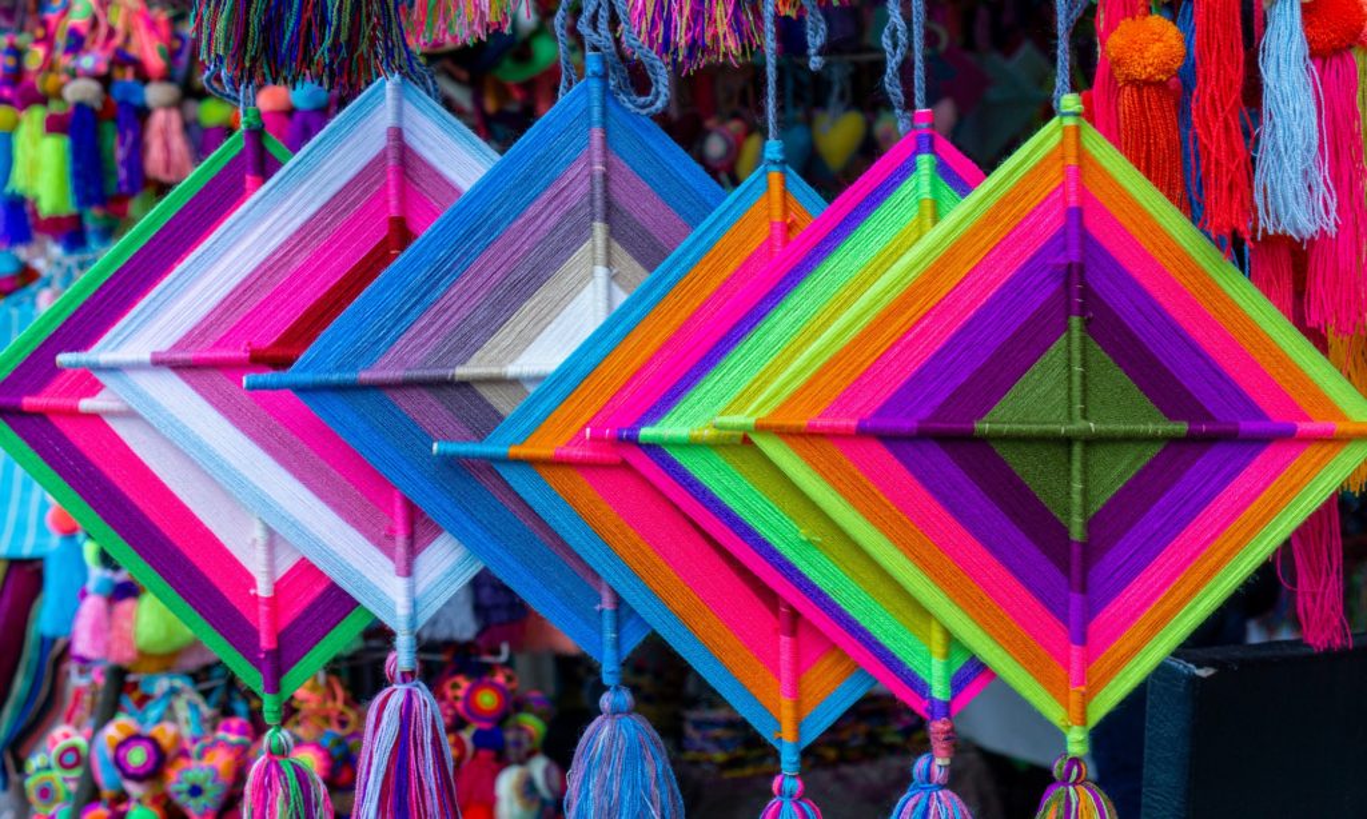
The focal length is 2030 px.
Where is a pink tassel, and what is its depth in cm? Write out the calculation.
Position in the image: (1320, 579)
Edge pixels: (1319, 507), (1323, 648)
Size in pixels = √((1323 - 1319)² + (648 - 507)²) = 141 px
Physical size ≈ 7.6 cm
Depth = focal length · physical size / size in pixels = 2030 · 7.6 / 141 = 109.4 cm
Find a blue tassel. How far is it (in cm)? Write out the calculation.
Position in the image: (87, 159)
Edge pixels: (82, 104), (90, 208)
Size in pixels = √((90 - 82)² + (208 - 104)²) = 104 px
Physical size ≈ 7.8 cm
Depth = focal length · physical size / size in pixels = 2030 · 7.8 / 104 = 152.2 cm
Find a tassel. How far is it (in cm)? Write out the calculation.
Position in the image: (1150, 100)
Edge pixels: (1139, 18), (1174, 203)
Size in pixels = √((1174 - 1139)² + (203 - 18)²) = 188 px
Physical size ≈ 9.1 cm
Depth = focal length · physical size / size in pixels = 2030 · 9.1 / 188 = 98.3 cm
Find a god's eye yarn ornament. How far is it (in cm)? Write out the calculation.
Position in the image: (281, 316)
Edge pixels: (281, 534), (375, 83)
Size in pixels = √((375 - 281)² + (534 - 83)²) = 461 px
Physical size ≈ 24.4 cm
Depth = focal length · physical size / size in pixels = 2030 · 24.4 / 461 = 107.4 cm
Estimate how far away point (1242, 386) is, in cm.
95.0
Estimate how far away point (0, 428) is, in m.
1.097
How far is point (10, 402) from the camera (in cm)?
109.3
